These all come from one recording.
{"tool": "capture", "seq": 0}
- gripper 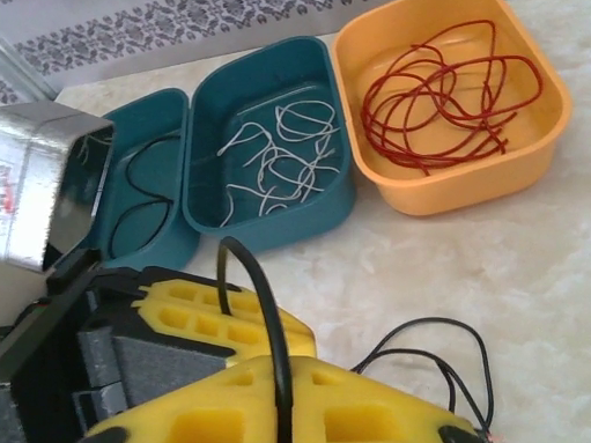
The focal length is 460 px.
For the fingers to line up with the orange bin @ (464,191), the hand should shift 5.7in to the right.
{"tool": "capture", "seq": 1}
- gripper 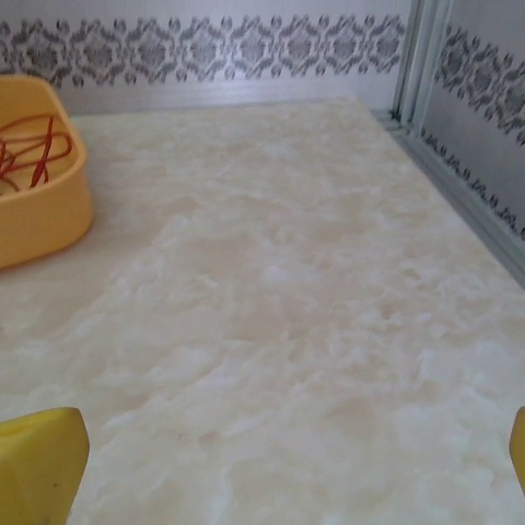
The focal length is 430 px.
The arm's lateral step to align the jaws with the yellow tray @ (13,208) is 7.6in to the left.
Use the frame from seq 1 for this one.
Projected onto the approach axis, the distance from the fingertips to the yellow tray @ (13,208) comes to 8.3in.
